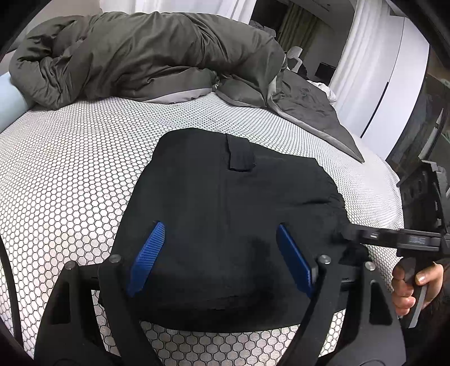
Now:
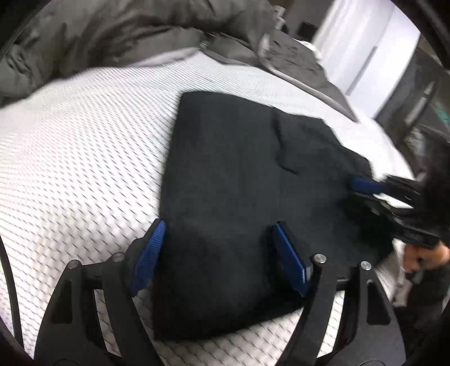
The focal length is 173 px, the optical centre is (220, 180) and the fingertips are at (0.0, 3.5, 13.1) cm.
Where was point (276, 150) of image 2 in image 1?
[251, 181]
